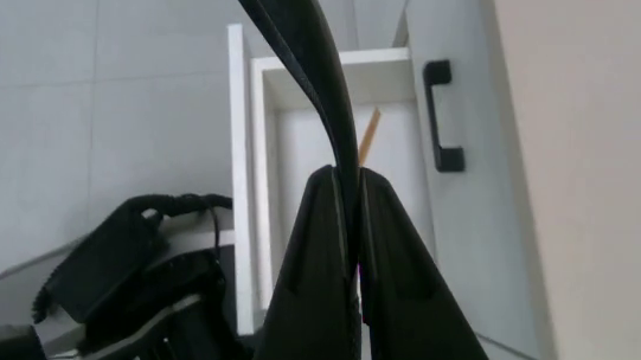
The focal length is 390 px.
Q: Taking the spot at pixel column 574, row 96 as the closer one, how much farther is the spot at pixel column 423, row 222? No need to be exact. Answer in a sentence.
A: The additional distance from the camera to the spot at pixel column 423, row 222, beyond the spot at pixel column 574, row 96, is 37 cm.
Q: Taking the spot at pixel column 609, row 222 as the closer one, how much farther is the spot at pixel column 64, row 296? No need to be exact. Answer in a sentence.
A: The additional distance from the camera to the spot at pixel column 64, row 296, beyond the spot at pixel column 609, row 222, is 50 cm.
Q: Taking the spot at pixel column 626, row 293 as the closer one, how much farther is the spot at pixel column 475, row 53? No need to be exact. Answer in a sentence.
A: The additional distance from the camera to the spot at pixel column 475, row 53, beyond the spot at pixel column 626, row 293, is 6 cm.
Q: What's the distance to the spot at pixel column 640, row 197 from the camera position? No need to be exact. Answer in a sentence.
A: The distance from the camera to the spot at pixel column 640, row 197 is 22 cm.
